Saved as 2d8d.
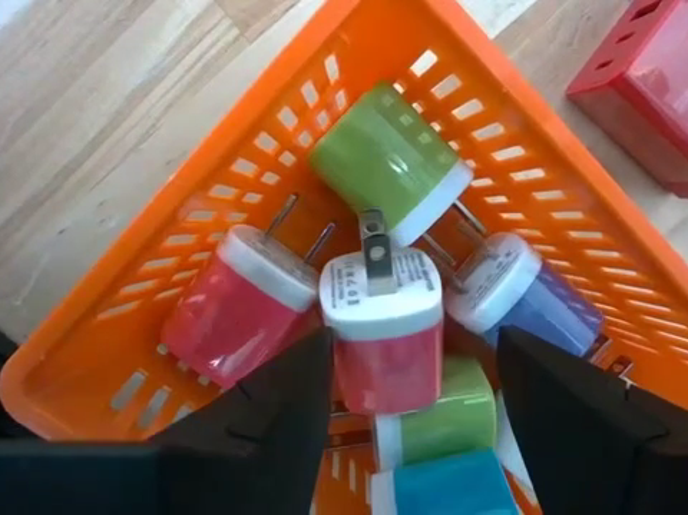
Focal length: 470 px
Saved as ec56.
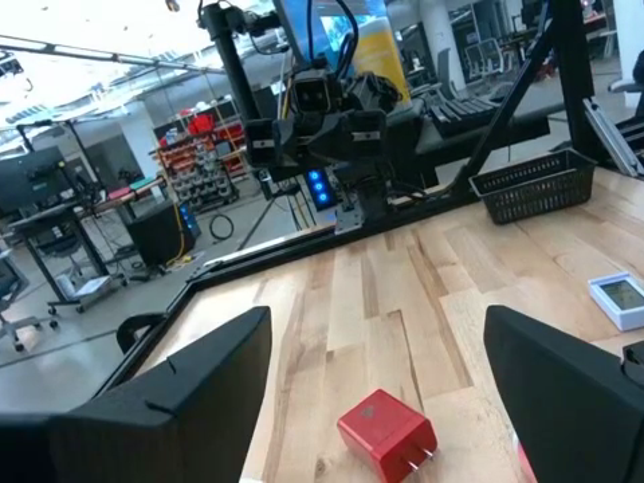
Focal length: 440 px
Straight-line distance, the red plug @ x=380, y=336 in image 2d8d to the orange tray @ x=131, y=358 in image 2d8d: 5.8 centimeters.
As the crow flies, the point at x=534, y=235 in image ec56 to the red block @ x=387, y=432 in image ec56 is 36.5 centimeters.
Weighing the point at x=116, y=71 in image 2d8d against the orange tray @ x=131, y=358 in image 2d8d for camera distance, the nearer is the orange tray @ x=131, y=358 in image 2d8d.
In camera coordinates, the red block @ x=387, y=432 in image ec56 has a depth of 28.4 centimeters.
